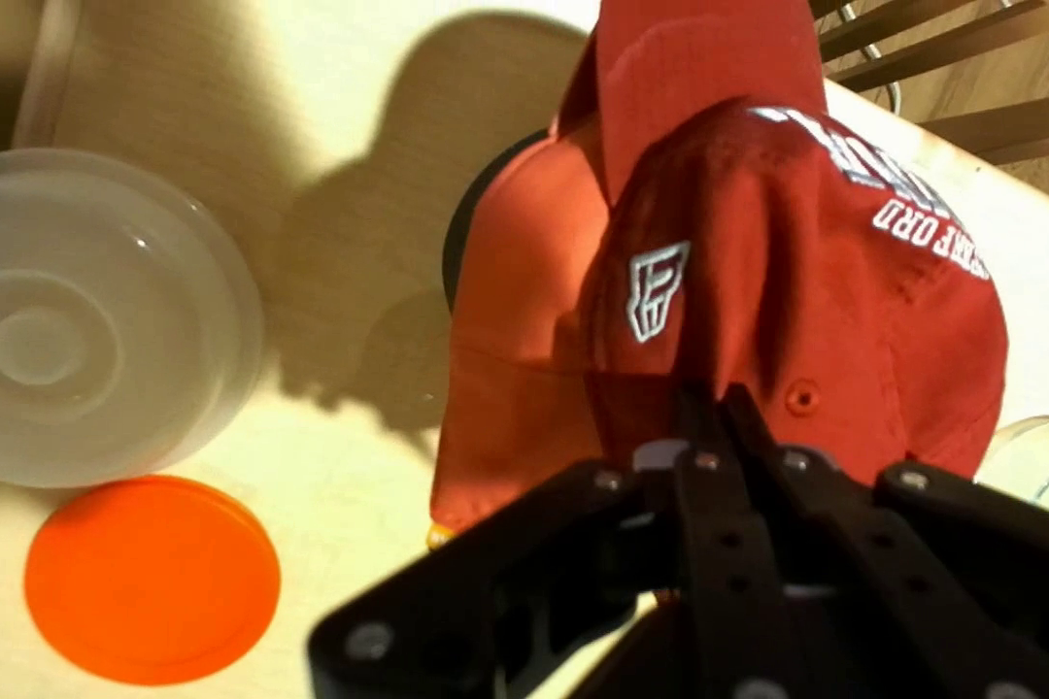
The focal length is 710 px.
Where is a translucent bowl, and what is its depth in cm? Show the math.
Position in the image: (86, 321)
Endpoints: (108, 157), (108, 481)
Size in pixels = 481 − 157 = 324 px
Real size ≈ 18.6 cm
Distance = focal length × real size ÷ size in pixels = 710 × 18.6 ÷ 324 = 40.8 cm
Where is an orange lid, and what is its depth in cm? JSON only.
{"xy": [151, 581], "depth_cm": 48.4}
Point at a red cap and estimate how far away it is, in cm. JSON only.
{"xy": [805, 282], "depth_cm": 16.5}
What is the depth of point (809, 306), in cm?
16.5
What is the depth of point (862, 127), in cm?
49.1
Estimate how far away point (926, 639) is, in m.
0.077
